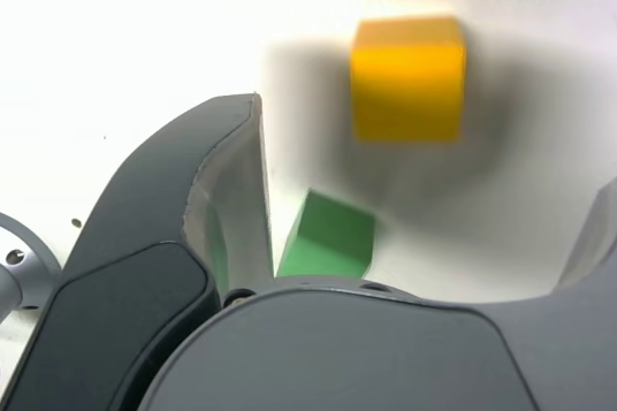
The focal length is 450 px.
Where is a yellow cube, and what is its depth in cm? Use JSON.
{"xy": [406, 61], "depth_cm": 16.6}
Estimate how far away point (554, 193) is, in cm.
21.8
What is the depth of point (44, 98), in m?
0.274
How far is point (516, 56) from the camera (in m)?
0.191
